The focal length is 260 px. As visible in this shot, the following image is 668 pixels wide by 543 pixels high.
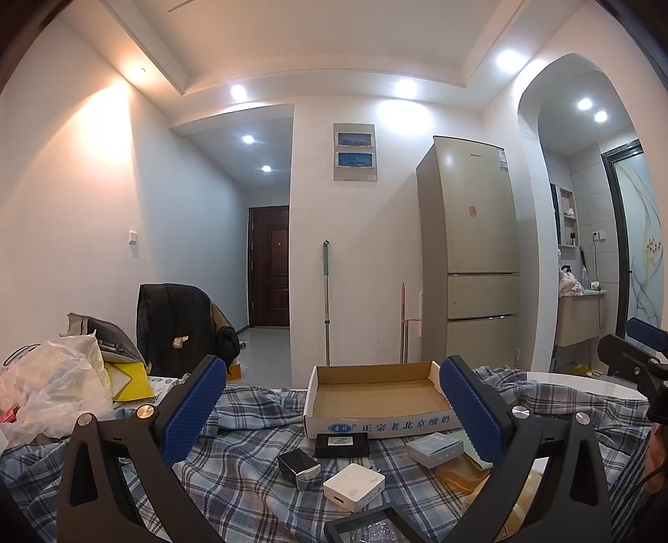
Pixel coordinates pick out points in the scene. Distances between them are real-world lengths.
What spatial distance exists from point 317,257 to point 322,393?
1.393m

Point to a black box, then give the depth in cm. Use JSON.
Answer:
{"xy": [341, 444], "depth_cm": 27.3}

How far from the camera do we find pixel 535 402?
0.282 metres

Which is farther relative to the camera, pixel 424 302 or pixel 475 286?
pixel 424 302

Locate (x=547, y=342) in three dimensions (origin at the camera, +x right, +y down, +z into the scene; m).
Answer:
(1.542, 0.437, 1.336)

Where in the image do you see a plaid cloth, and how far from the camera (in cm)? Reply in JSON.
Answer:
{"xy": [250, 480], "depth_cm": 19.4}

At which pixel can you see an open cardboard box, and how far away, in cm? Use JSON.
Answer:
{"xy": [375, 396], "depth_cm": 42.4}

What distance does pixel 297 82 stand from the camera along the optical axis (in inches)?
61.68

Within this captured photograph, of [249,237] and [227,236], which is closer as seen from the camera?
[227,236]

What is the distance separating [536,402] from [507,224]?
131.1cm

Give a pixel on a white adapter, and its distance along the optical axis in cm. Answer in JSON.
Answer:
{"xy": [354, 486], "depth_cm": 19.1}

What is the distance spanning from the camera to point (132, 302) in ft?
5.067

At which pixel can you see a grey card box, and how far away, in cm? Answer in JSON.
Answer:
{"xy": [434, 449], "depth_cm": 21.8}

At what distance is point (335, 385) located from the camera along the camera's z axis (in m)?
0.469

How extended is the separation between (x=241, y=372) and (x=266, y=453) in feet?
7.595

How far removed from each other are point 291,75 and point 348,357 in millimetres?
2177

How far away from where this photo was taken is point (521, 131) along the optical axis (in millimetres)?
1288

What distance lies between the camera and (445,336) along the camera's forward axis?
1.308m

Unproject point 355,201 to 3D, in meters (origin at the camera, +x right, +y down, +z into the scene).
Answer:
(0.150, -0.578, 1.767)

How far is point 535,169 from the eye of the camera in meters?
1.300

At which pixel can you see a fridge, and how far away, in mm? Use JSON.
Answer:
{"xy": [471, 259], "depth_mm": 1267}

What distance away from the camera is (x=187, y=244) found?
2422 millimetres

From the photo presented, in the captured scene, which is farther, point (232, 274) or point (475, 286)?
point (232, 274)
